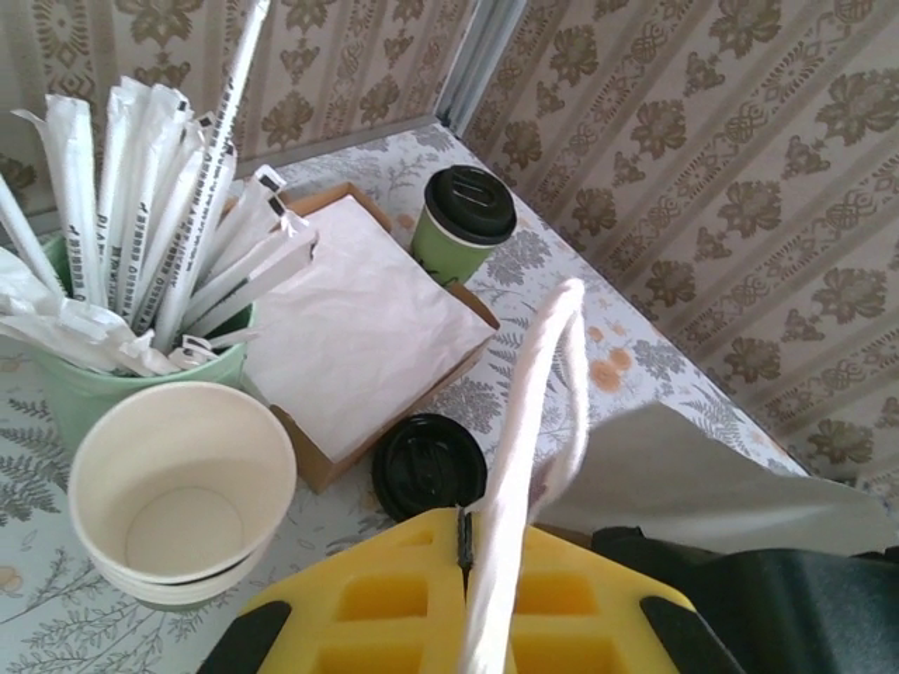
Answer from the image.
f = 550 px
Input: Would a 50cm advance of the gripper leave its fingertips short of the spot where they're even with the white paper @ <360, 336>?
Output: no
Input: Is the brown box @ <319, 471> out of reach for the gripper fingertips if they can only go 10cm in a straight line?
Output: yes
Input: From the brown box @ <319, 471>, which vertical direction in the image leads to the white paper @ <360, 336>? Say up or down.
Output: up
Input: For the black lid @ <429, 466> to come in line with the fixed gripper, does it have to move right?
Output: yes
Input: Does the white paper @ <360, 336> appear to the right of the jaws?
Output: no
